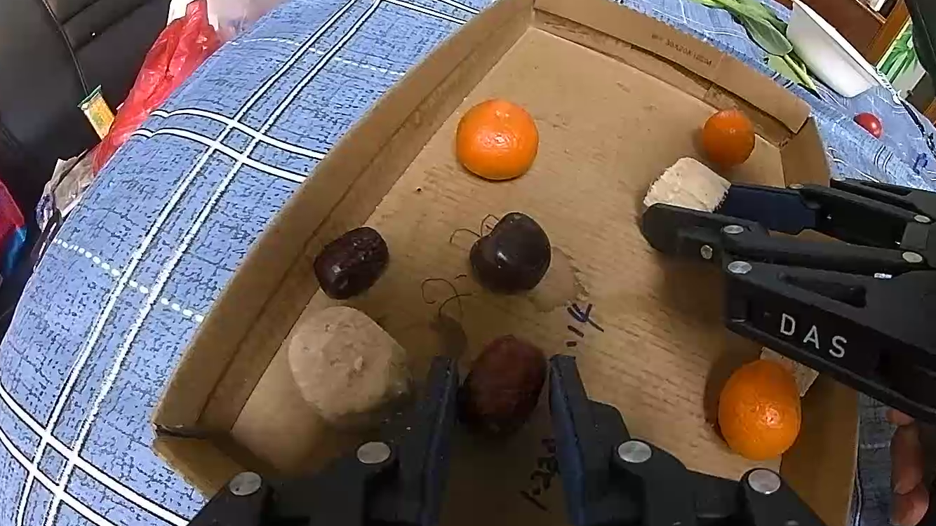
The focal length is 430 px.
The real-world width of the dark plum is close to 0.028 m.
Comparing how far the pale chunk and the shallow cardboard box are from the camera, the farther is the shallow cardboard box.
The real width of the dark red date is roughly 0.021 m.
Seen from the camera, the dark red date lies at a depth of 0.113 m.
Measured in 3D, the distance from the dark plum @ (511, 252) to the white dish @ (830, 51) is 0.427 m.
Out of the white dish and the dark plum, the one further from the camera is the white dish.
